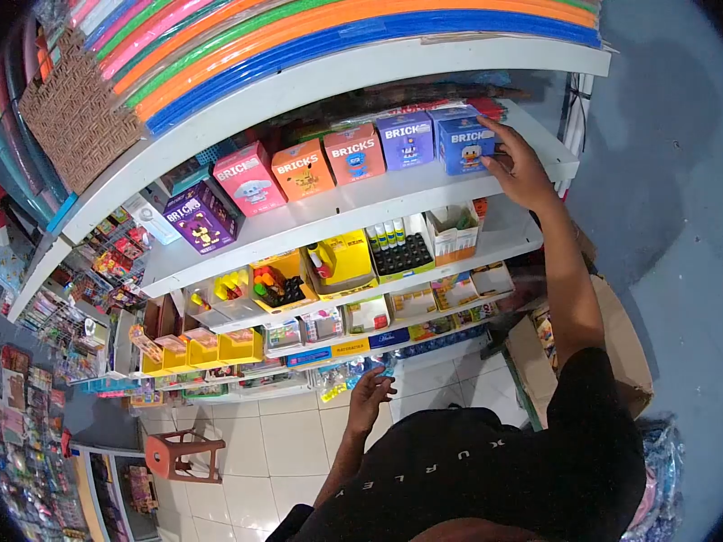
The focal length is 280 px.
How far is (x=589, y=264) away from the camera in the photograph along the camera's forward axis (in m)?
0.82

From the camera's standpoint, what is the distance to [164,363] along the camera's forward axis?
3.009 ft

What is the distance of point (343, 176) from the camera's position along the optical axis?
1.387 ft

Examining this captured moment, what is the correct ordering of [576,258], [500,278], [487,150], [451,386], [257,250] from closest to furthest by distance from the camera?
[576,258] < [487,150] < [257,250] < [500,278] < [451,386]

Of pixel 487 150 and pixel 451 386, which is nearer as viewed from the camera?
pixel 487 150

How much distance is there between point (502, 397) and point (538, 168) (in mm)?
1336

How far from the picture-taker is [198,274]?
455 mm

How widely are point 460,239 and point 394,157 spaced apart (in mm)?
227

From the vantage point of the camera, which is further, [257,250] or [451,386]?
[451,386]

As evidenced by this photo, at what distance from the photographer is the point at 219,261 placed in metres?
0.45

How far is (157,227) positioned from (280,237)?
0.935 feet

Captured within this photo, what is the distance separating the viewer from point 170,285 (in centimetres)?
45.1

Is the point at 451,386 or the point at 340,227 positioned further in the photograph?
the point at 451,386

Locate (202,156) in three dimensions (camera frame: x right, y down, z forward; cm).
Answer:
(-30.7, -22.2, 44.0)

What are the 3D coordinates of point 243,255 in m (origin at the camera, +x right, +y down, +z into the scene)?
(-0.200, -0.027, 0.442)

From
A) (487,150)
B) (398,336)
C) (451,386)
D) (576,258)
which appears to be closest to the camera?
(576,258)

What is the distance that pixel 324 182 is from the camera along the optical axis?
1.403 feet

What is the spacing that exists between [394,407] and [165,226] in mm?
1332

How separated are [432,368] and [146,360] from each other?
1.45m

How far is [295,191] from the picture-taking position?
0.43 metres

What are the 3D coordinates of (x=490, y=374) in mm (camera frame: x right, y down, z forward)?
(676, 541, 1273)

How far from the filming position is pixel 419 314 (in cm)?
85.7

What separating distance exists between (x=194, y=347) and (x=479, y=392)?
139.1 centimetres
